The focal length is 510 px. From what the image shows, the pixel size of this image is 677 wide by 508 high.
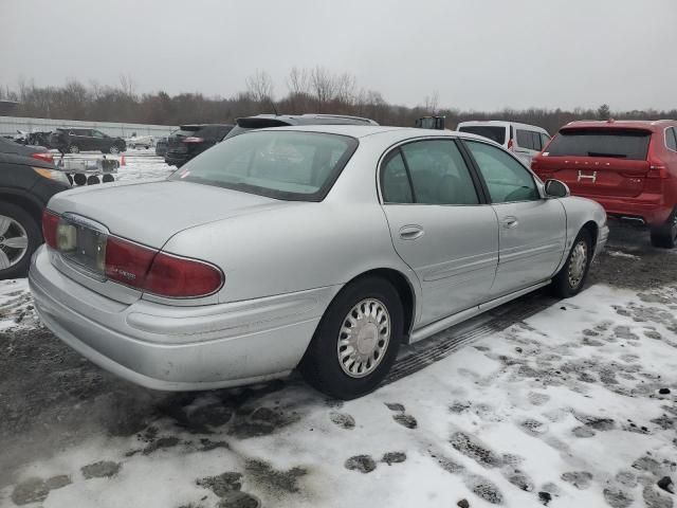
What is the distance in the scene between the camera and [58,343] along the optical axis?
346 cm

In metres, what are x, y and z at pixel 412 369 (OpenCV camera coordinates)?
(0.47, 0.75, 3.28)

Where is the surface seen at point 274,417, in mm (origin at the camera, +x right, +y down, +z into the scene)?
(-337, 862, 2682)

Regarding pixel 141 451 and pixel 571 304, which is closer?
pixel 141 451

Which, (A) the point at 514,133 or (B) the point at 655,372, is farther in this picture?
(A) the point at 514,133

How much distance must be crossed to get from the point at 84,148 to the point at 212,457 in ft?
120

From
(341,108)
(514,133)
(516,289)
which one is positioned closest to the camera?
(516,289)

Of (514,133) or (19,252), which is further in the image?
(514,133)

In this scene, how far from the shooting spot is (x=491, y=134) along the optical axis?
39.4 feet

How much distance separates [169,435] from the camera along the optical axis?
2.48 metres

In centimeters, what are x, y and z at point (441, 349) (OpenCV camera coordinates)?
(73, 68, 360)

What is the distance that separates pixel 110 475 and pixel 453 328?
8.67 feet

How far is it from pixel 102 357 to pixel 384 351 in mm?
1489

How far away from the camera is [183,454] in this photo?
2.34 metres

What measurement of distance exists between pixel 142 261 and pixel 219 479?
99 centimetres

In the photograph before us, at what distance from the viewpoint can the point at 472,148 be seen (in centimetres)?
371

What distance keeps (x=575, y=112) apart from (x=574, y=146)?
57.9m

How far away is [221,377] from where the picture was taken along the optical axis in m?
2.27

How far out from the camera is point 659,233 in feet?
22.9

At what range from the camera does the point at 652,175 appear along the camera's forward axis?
20.7ft

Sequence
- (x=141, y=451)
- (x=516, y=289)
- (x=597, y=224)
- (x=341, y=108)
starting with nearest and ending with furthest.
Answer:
(x=141, y=451) → (x=516, y=289) → (x=597, y=224) → (x=341, y=108)

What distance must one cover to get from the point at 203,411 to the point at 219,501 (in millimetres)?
735

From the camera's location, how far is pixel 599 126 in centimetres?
690
